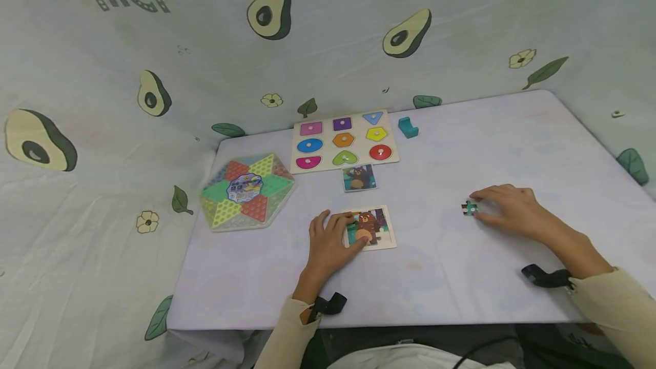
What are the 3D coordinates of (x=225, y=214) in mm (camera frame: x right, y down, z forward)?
(-263, 84, 604)

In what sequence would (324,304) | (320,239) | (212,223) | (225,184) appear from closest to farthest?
(324,304) → (320,239) → (212,223) → (225,184)

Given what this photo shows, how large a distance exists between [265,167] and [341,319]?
45.8 cm

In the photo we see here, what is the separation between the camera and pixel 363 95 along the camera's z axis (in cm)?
65.6

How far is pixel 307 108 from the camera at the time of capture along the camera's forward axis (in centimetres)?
69.1

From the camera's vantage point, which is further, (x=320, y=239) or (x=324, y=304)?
(x=320, y=239)

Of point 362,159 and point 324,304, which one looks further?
point 362,159

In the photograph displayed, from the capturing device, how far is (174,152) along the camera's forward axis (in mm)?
615

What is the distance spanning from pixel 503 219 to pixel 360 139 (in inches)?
15.57

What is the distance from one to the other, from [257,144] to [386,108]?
41.7 centimetres

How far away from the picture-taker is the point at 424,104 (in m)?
0.691

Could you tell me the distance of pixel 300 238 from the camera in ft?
1.786

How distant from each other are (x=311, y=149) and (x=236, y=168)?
0.750 feet

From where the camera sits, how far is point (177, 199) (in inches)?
23.26

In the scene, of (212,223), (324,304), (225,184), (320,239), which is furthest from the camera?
(225,184)

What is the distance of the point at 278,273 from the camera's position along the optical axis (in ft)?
1.679

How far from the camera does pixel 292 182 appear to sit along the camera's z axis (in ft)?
2.061

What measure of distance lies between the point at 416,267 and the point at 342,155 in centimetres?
35.5

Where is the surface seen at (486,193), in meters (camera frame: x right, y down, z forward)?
(0.318, 0.019, 0.466)

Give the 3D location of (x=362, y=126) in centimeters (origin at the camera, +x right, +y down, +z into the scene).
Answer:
(10.6, -19.2, 69.5)

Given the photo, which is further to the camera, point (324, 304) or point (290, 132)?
point (290, 132)

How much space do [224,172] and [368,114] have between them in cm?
47.6

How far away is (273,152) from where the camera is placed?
0.701 meters
